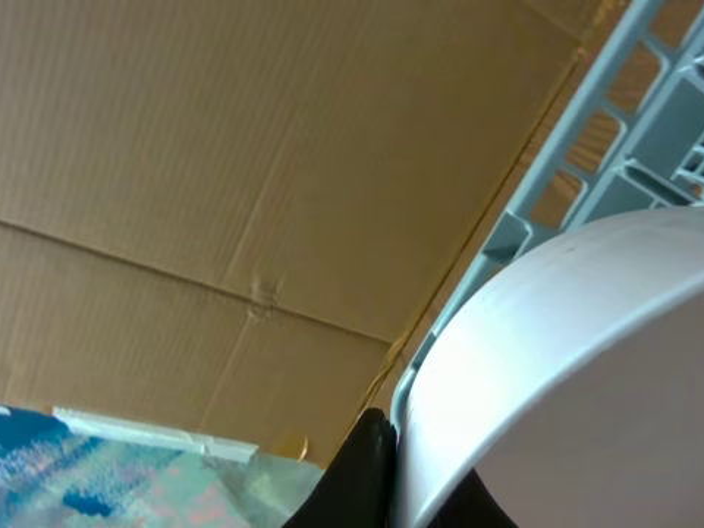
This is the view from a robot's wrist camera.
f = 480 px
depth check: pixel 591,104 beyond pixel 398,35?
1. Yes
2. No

2.

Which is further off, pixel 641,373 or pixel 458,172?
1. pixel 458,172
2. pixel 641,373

1.

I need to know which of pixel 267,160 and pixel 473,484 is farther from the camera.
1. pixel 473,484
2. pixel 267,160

2.

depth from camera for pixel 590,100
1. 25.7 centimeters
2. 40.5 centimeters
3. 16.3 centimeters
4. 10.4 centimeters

1.

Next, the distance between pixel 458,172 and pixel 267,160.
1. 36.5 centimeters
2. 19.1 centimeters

2.

